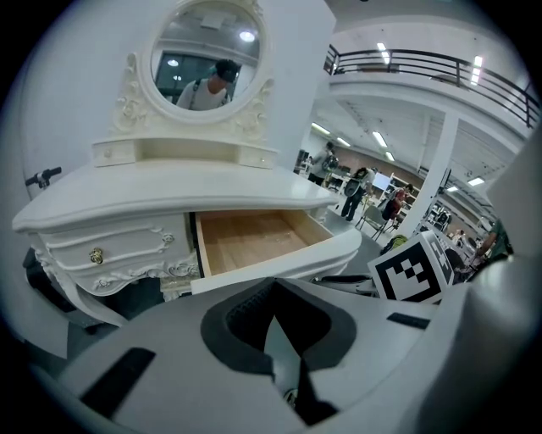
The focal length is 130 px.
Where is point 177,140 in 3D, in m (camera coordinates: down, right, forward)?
(-0.252, -0.321, 0.339)

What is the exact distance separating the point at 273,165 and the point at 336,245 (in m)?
0.462

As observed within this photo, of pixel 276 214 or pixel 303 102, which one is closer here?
pixel 276 214

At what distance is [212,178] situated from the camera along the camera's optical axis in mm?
298

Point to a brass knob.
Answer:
[96,253]

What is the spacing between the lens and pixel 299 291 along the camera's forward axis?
3.17 inches

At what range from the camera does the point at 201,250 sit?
0.183 meters

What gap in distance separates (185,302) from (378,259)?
0.174 m

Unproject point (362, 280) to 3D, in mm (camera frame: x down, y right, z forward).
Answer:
(102, 141, 163)

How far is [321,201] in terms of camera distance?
0.373 meters

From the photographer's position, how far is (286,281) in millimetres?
96

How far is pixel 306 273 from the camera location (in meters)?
0.188

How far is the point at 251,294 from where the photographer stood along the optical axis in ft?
0.250

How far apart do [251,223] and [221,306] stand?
0.354m

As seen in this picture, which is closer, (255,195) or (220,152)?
(255,195)

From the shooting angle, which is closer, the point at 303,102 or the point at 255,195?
the point at 255,195

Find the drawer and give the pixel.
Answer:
(253, 241)

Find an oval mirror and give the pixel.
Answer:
(208, 55)

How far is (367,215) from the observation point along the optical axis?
2.290m

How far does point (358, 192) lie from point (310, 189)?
122.70 inches
